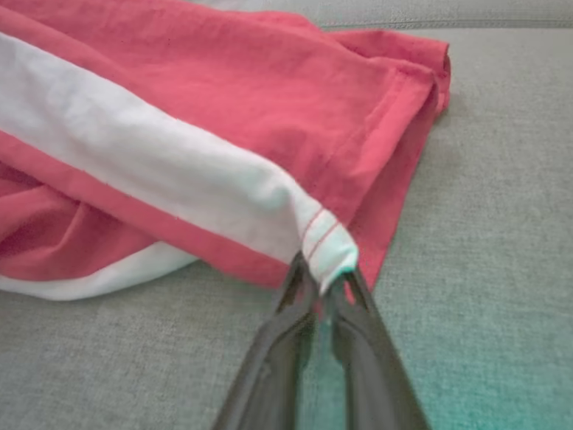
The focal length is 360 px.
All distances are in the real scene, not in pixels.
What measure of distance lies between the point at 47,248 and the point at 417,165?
5.92 inches

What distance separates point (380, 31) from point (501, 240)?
4.93 inches

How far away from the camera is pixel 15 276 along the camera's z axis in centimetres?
13.6

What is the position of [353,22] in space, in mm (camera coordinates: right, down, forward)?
(89, -253, 480)

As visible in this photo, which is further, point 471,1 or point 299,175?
point 471,1

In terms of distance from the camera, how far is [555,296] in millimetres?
108

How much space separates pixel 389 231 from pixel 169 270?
0.082 meters

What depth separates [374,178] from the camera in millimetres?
126

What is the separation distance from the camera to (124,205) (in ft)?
0.417

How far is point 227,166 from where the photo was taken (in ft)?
0.359

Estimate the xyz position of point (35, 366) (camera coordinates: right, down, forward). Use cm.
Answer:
(-8.4, 5.1, 12.5)

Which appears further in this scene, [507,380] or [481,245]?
[481,245]

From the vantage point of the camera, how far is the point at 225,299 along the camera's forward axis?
128 mm

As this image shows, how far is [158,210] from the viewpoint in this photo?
125 mm

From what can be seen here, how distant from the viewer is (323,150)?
0.133 m

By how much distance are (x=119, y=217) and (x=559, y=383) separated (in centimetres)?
14.5

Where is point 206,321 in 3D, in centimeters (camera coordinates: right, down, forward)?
(-2.7, 3.6, 12.4)

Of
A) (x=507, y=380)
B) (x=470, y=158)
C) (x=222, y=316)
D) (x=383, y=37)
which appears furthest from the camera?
(x=383, y=37)

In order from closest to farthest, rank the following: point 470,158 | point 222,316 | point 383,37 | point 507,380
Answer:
point 507,380, point 222,316, point 470,158, point 383,37

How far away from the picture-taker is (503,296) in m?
0.112

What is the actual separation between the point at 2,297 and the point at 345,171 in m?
0.141

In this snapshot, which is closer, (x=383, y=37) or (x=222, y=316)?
(x=222, y=316)
